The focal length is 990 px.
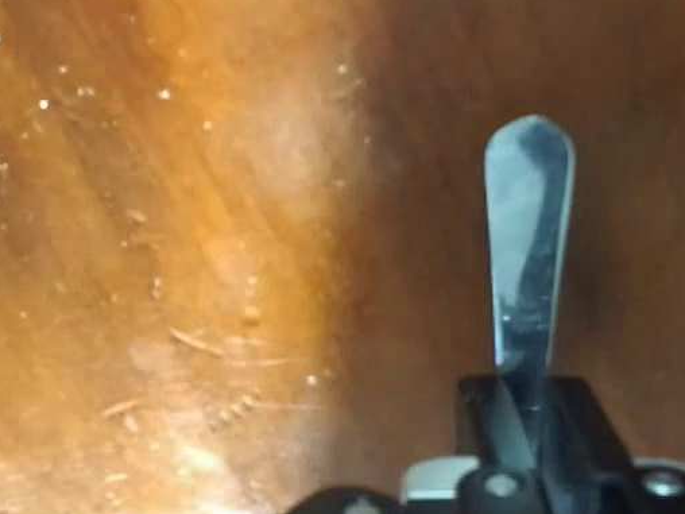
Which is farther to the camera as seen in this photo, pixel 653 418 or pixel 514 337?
pixel 653 418

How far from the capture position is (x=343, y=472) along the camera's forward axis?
191mm

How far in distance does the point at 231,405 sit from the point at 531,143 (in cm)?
7.6

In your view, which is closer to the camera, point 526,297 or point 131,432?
point 526,297

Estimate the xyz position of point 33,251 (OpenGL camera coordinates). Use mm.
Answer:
(-56, 1, -182)

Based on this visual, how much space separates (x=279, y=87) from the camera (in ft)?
0.574

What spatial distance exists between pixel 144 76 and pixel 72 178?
0.074 feet

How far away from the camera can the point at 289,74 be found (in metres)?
0.174

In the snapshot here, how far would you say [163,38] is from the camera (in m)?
0.173

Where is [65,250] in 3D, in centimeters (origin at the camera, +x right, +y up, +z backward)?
(-5.1, 0.1, -18.2)

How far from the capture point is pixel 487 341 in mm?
184

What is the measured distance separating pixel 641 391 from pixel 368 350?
2.06 inches

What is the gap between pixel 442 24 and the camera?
0.565 ft

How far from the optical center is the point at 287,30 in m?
0.173

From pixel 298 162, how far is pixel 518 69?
0.136 ft

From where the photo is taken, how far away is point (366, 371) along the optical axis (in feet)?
0.610

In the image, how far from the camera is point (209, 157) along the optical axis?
0.178 metres

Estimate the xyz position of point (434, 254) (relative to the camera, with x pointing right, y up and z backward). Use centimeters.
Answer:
(1.7, 0.0, -18.1)

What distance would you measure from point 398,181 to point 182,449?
6.6 cm

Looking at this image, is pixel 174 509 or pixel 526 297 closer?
pixel 526 297
